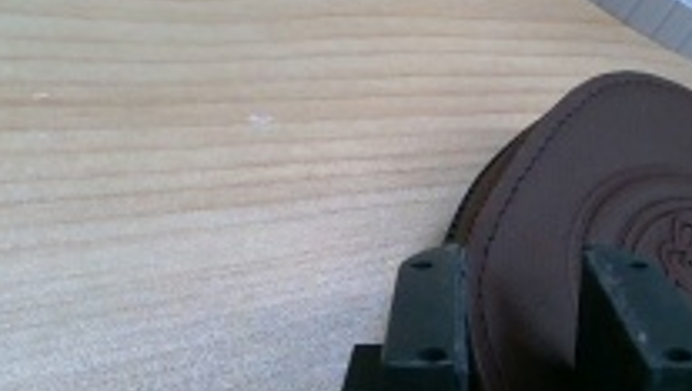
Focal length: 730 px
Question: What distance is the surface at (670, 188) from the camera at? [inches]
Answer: About 5.9 in

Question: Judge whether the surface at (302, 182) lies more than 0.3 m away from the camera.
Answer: Nope

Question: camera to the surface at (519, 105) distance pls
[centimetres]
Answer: About 18.3 cm

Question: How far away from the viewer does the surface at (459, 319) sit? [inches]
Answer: About 3.2 in

